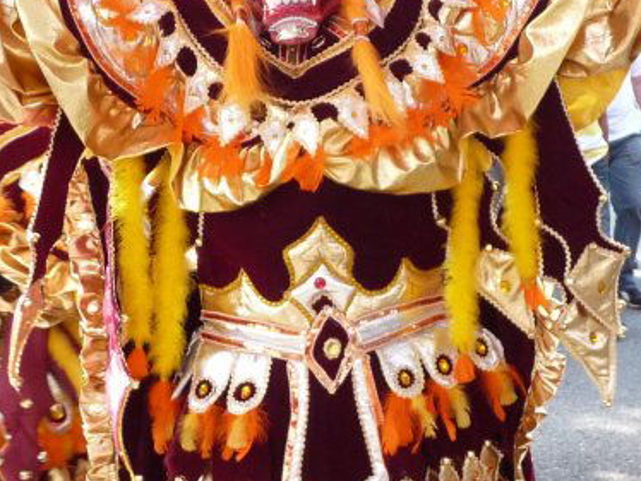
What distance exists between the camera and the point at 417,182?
2.63m

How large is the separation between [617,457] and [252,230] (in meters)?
2.76

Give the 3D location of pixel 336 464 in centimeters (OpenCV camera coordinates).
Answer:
(3, 47, 270)

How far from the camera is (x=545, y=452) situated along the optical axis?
16.7ft

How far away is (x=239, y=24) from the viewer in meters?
2.69

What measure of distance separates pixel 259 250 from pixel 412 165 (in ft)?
1.26

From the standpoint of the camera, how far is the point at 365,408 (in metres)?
2.71

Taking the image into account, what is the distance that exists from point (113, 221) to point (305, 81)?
0.52 metres

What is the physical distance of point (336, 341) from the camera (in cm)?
272

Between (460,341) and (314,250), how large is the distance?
384 millimetres

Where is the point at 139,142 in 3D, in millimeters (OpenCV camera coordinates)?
(-369, -200, 2651)

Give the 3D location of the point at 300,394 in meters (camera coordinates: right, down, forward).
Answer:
(-0.04, 0.32, 2.71)

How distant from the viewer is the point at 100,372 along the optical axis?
2.91 metres

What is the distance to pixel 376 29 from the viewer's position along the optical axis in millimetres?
2713

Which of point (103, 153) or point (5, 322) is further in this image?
point (5, 322)

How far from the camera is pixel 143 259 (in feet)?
9.37

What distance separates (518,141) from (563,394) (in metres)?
3.42

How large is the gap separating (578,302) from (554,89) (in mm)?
465

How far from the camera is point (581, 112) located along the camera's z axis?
8.86 ft
